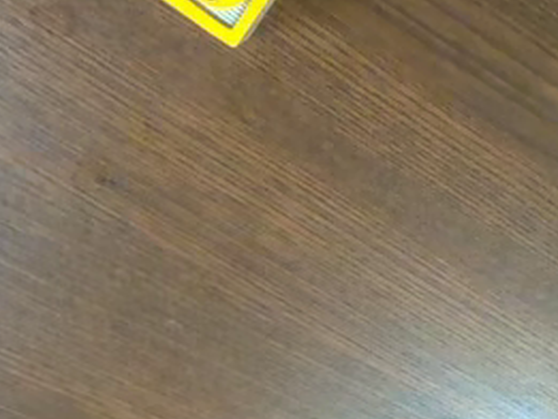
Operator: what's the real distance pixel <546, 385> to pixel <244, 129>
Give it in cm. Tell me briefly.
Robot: Best guess: 15.4 cm.
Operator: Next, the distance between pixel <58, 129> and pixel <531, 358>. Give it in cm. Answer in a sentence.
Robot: I'd say 19.1 cm.
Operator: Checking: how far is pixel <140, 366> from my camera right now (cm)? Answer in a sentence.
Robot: It's about 27.4 cm away.
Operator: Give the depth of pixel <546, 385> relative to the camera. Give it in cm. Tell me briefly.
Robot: Close to 26.3 cm.
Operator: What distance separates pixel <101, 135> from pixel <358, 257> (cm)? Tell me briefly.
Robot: ~9.7 cm
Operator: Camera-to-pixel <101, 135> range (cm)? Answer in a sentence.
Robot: It's 24.8 cm away.
